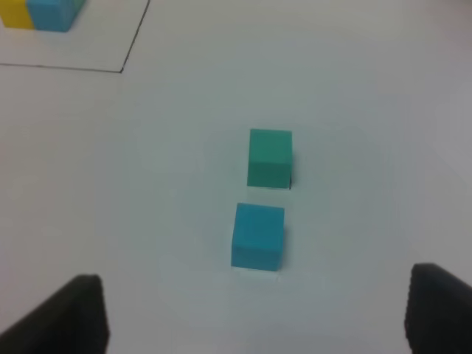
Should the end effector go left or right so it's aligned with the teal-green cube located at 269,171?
Hmm, right.
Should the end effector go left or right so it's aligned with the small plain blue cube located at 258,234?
Hmm, right.
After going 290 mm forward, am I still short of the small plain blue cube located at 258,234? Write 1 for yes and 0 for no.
0
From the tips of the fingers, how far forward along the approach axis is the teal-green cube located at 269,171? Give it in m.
0.285 m forward.
